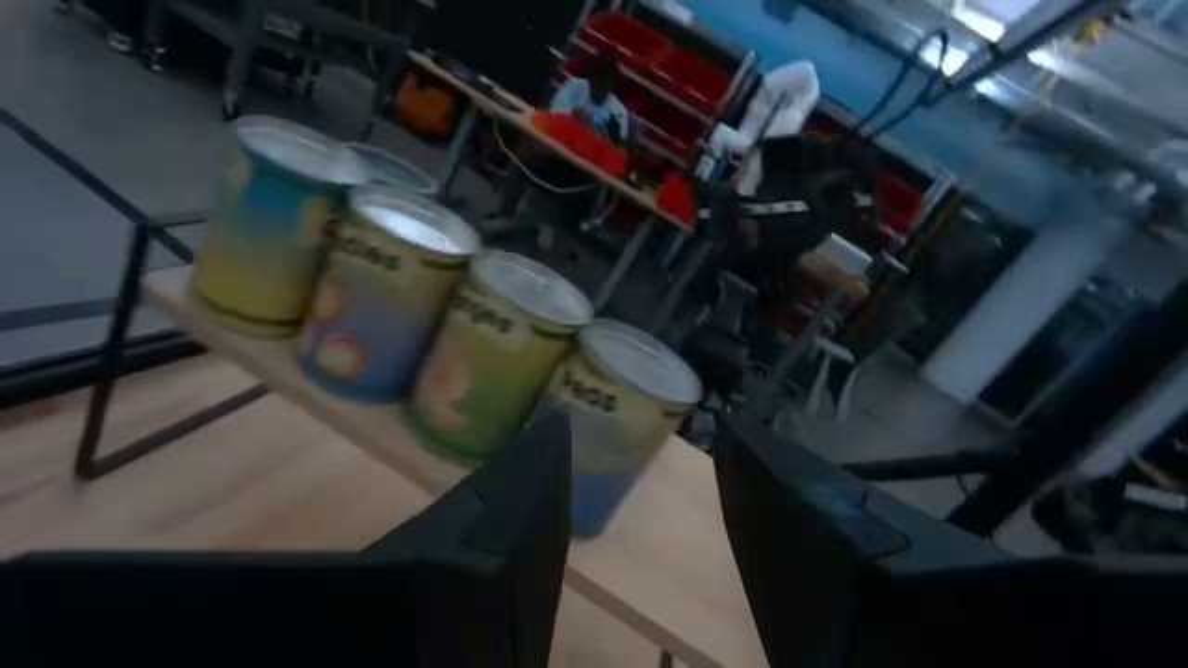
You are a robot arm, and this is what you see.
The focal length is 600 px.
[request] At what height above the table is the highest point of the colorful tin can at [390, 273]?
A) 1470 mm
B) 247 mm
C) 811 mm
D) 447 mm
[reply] B) 247 mm
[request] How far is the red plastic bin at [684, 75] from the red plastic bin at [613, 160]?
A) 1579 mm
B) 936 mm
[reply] A) 1579 mm
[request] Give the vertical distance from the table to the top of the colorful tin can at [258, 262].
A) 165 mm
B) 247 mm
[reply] B) 247 mm
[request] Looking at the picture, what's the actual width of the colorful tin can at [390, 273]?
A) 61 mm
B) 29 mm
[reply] A) 61 mm
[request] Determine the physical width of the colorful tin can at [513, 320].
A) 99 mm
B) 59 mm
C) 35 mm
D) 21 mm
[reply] B) 59 mm
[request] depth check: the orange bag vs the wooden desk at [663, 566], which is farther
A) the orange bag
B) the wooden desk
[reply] A) the orange bag
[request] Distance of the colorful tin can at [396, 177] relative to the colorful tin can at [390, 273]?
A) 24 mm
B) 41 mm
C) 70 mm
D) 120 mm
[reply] D) 120 mm
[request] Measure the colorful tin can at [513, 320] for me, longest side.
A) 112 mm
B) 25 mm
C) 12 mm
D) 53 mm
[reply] A) 112 mm
